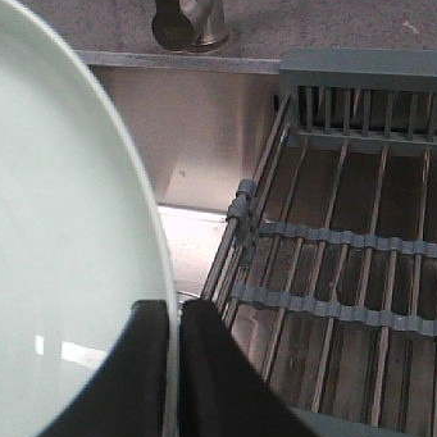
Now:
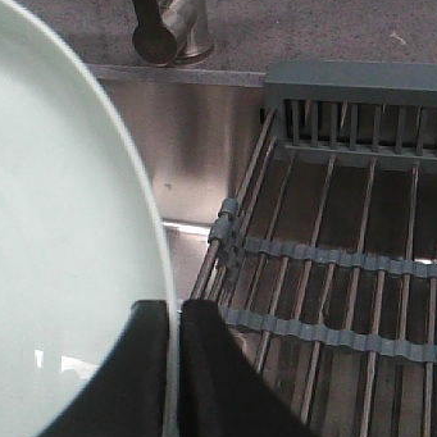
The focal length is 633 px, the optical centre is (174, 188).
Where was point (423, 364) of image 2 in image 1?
[434, 338]
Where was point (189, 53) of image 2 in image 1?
[205, 41]
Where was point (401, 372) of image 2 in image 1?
[412, 346]
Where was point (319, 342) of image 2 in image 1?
[333, 318]
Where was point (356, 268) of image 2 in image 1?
[369, 248]
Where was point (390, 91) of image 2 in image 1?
[402, 78]
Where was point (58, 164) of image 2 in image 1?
moved
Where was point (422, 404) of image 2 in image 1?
[433, 376]
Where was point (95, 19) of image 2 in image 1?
[112, 9]
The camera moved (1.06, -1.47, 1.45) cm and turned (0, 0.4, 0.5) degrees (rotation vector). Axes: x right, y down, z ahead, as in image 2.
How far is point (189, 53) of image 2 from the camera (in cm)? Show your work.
Match in image 1: (205, 41)
Lens distortion: small
With the camera's turn undone = (205, 41) rotated by (0, -0.4, -0.5) degrees = (199, 41)
Disparity in y = 41 - 53 = -12 px
Pixels from centre = 41 - 188 = -147 px
Depth = (focal length * move down - pixels from centre * move ahead) / disparity = (633 * (-1.47) - (-147) * 1.45) / (-12) = (-930.51 - (-213.15)) / (-12) = -717.36 / (-12) = 59.8 cm
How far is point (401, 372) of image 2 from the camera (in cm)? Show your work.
Match in image 1: (412, 346)
Lens distortion: small
With the camera's turn undone = (412, 346) rotated by (0, -0.4, -0.5) degrees = (408, 344)
Disparity in y = 344 - 372 = -28 px
Pixels from centre = 344 - 188 = 156 px
Depth = (focal length * move down - pixels from centre * move ahead) / disparity = (633 * (-1.47) - 156 * 1.45) / (-28) = (-930.51 - 226.2) / (-28) = -1156.71 / (-28) = 41.3 cm
